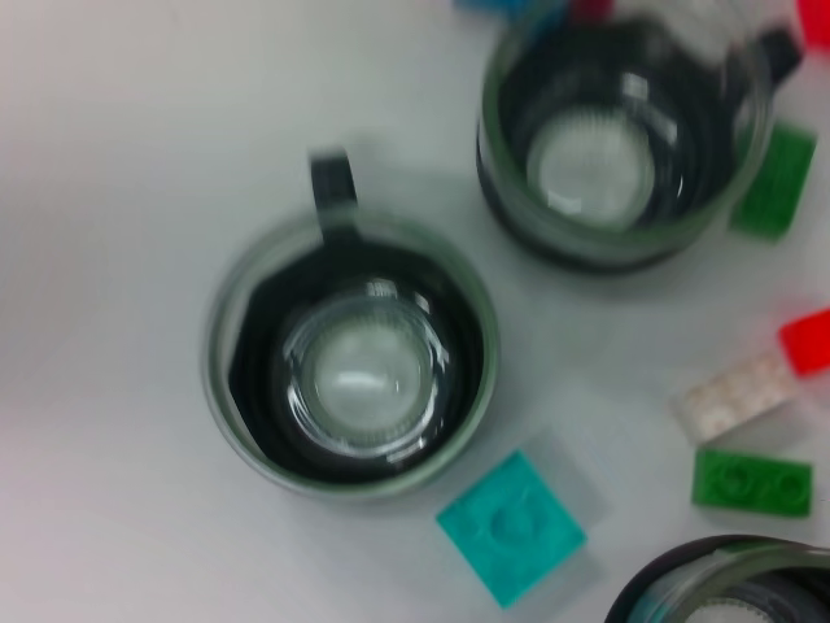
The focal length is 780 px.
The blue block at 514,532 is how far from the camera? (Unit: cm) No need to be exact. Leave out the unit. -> 23
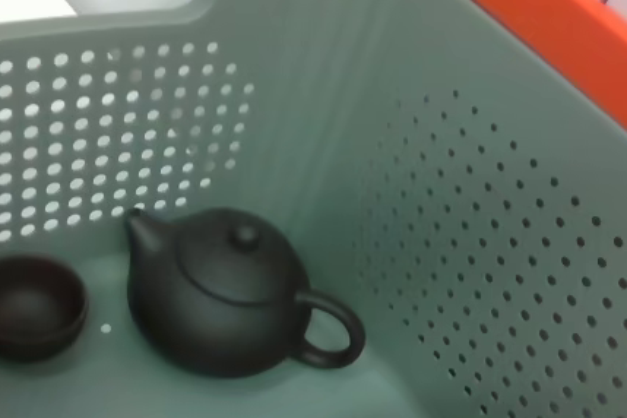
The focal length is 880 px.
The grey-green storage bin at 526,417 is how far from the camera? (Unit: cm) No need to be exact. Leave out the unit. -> 35
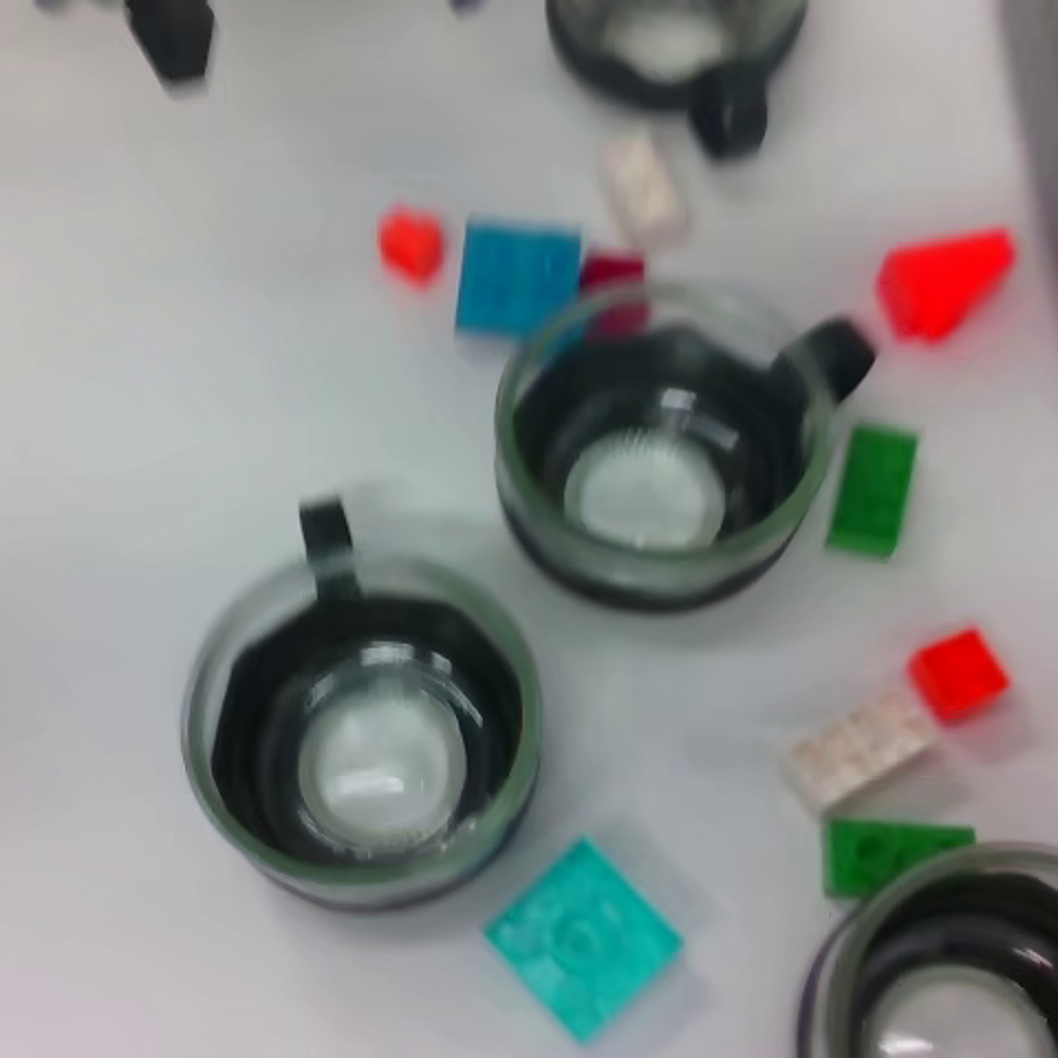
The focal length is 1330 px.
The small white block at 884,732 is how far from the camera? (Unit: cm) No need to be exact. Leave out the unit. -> 32
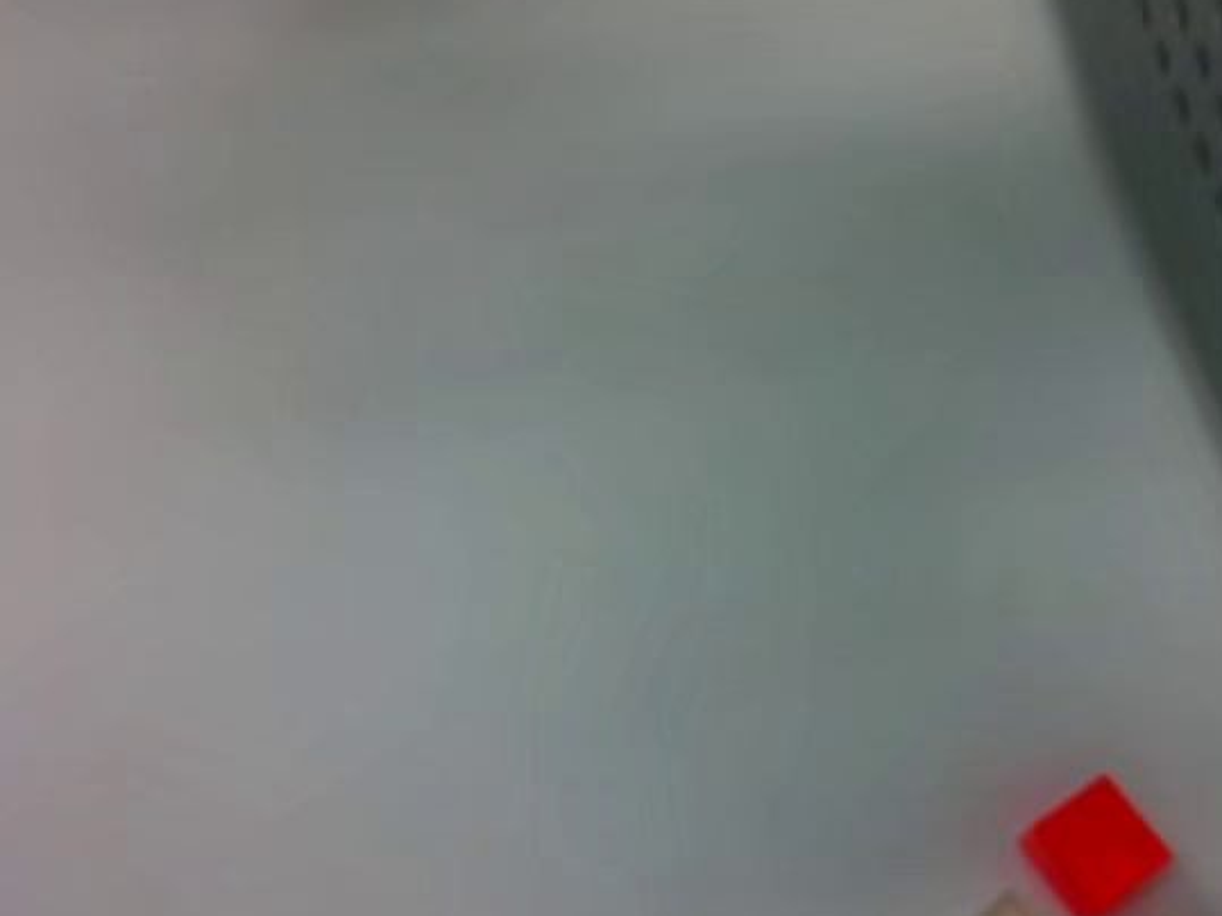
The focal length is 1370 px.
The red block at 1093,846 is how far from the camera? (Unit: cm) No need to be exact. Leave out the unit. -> 23
